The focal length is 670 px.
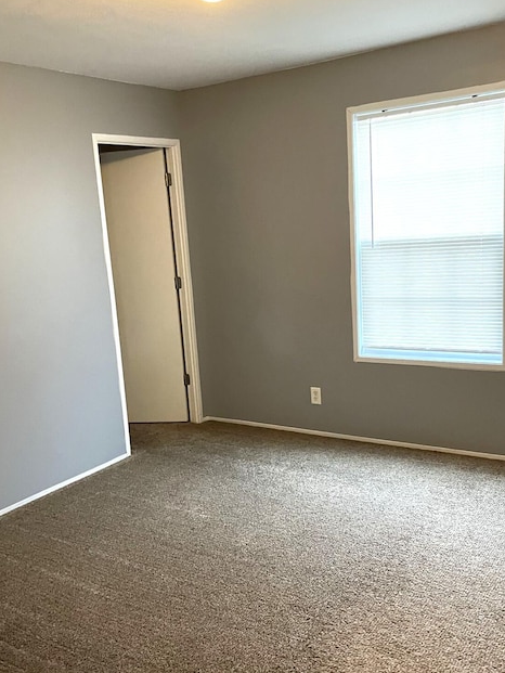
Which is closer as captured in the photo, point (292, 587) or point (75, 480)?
point (292, 587)

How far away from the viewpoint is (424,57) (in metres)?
3.86

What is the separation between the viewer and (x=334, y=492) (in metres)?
3.67

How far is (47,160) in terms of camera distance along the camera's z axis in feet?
12.7

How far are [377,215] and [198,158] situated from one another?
1.40 meters

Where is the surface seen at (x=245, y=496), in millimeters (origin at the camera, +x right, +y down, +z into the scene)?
(-39, 887, 3679)

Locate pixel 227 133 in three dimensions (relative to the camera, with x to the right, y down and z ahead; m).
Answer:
(-0.18, -1.38, 4.64)

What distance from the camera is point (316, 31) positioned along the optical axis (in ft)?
11.4

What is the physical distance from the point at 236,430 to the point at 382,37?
268cm

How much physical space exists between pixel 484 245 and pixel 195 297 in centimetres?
210

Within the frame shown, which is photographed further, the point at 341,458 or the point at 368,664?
the point at 341,458

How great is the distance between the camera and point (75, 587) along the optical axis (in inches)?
111

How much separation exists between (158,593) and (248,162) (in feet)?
9.60

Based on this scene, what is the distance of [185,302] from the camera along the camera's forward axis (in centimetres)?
501

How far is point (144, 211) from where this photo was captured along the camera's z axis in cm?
494

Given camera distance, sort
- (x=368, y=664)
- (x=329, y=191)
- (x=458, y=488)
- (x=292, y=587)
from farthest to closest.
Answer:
1. (x=329, y=191)
2. (x=458, y=488)
3. (x=292, y=587)
4. (x=368, y=664)

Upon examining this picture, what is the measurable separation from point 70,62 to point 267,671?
3.19 m

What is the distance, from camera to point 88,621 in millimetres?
2566

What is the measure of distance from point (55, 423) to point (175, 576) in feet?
4.82

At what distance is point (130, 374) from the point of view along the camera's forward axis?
5.25m

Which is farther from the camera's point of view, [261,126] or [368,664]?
[261,126]

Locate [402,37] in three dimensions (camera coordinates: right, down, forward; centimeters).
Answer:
(80, -161, 373)

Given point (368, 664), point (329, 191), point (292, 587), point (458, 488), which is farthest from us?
point (329, 191)
